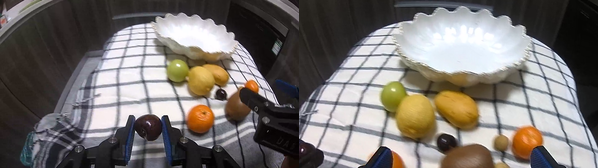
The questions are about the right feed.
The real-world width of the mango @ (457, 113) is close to 0.05m.
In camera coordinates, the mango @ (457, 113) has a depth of 0.23m.
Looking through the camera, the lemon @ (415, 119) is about 0.20m away.
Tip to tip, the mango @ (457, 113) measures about 0.08m.
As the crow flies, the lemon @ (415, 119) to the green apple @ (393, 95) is 0.06m.
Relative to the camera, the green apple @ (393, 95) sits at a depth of 0.23m.
